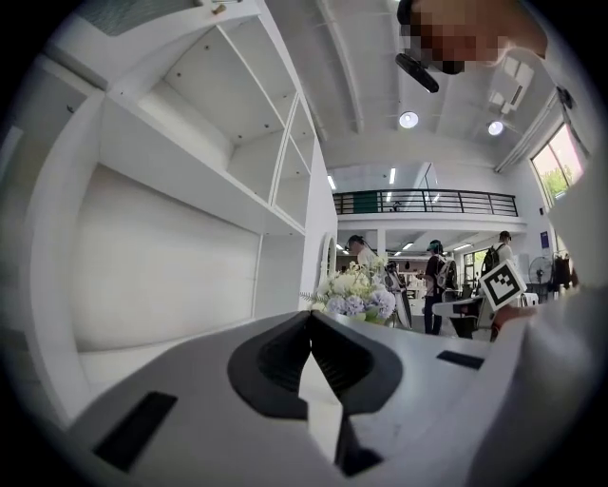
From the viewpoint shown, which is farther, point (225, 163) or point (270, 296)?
point (270, 296)

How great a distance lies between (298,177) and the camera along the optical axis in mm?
685

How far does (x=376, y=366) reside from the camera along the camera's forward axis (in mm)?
45

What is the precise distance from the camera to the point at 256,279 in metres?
0.66

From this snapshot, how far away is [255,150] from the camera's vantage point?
0.43 meters

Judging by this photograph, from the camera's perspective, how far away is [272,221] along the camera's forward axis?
19.08 inches

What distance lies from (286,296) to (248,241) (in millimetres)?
303

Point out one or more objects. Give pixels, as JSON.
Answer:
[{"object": "flowers", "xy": [355, 294]}]

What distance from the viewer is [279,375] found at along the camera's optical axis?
65mm

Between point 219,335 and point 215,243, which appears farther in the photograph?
point 215,243

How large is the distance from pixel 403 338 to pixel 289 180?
2.456ft

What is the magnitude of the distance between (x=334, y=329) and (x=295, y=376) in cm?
4.9

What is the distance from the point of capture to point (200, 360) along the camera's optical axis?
0.04 metres

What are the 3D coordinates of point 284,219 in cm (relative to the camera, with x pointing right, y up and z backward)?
(-7.9, 8.3, -47.8)

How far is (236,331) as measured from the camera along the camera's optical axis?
71mm

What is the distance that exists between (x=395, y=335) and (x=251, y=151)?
58.3 centimetres

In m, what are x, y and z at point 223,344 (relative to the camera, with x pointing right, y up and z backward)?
(-0.043, -0.052, -0.058)

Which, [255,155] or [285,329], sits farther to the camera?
[255,155]
